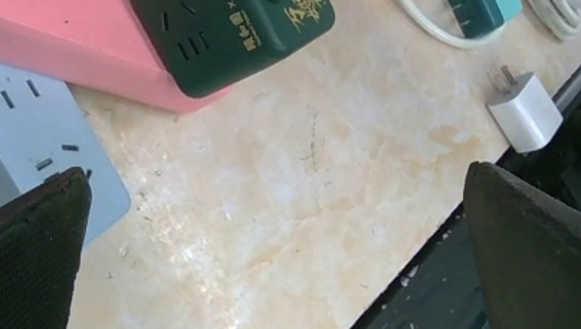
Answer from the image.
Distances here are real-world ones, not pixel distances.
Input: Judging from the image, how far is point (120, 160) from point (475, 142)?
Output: 25.6 cm
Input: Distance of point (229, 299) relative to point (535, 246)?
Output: 22.6 cm
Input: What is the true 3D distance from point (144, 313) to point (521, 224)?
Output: 21.6 cm
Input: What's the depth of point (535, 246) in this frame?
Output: 11.2 cm
